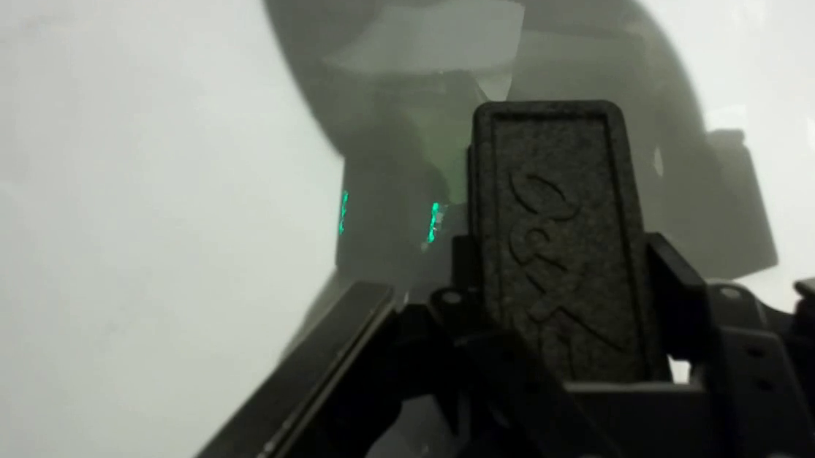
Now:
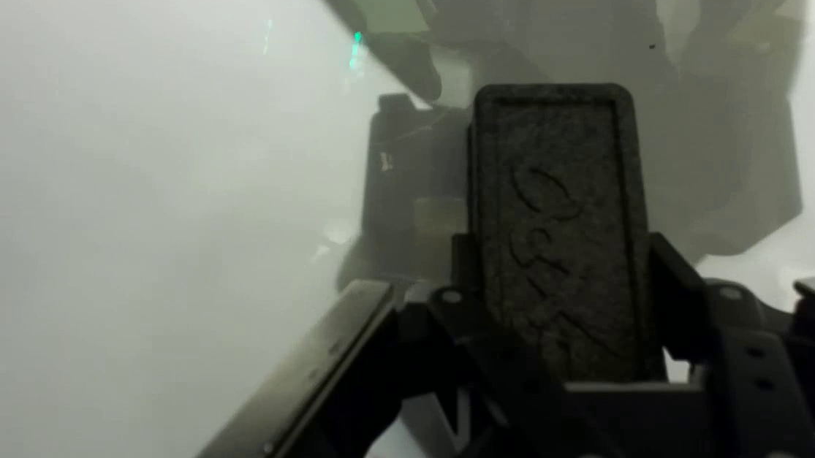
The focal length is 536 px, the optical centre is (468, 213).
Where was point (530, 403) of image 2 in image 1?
on the gripper
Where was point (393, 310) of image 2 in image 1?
on the gripper
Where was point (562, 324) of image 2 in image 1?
moved
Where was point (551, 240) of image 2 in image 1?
moved
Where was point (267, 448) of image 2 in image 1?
on the gripper
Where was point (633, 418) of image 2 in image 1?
on the gripper
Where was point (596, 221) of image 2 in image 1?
moved
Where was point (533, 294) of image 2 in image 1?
moved
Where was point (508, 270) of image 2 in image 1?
moved
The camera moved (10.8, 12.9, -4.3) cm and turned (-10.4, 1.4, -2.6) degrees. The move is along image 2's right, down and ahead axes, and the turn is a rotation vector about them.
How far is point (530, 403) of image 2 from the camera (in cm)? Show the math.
Match in image 1: it moves with the camera, so can't triangulate
Depth by eye: about 8.3 cm
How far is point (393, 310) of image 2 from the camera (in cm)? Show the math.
Match in image 1: it moves with the camera, so can't triangulate
Depth by eye: about 11.7 cm
